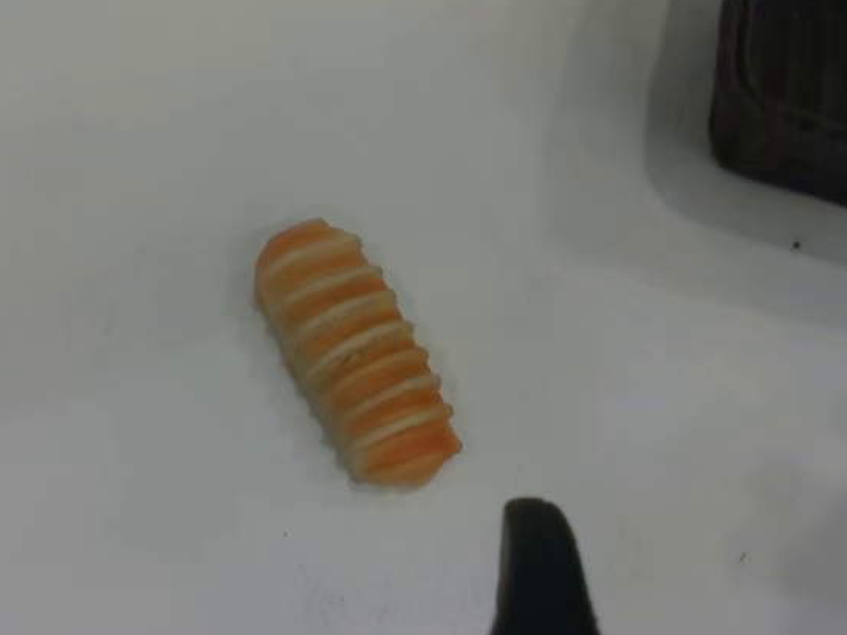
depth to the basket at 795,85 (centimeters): 55
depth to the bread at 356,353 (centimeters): 46
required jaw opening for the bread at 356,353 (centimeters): 7
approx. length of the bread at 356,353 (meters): 0.15
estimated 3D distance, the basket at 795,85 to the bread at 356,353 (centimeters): 31
